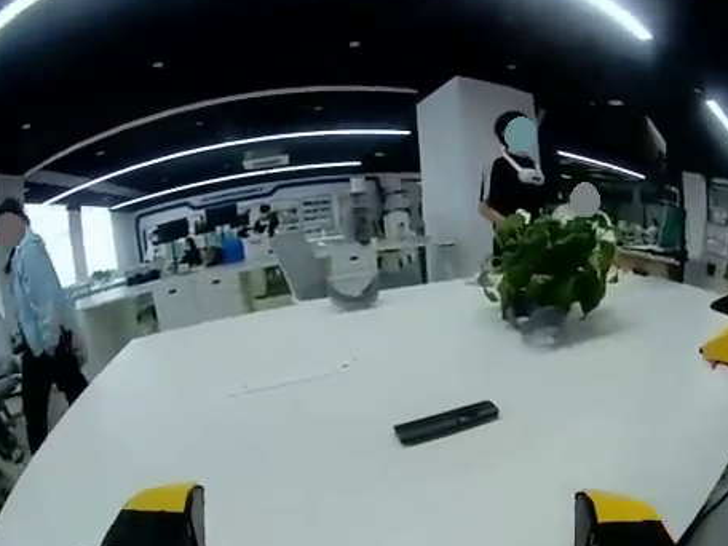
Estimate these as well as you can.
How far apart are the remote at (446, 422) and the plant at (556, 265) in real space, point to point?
Around 19.1 inches.
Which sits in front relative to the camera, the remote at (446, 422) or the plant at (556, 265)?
The remote.
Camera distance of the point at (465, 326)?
Around 31.5 inches.
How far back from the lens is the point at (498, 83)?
Around 106.6 inches.
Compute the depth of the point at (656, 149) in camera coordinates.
Around 40.0 inches.
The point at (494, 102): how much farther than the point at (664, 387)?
Around 90.1 inches.
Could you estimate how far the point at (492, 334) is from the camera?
Around 28.9 inches.
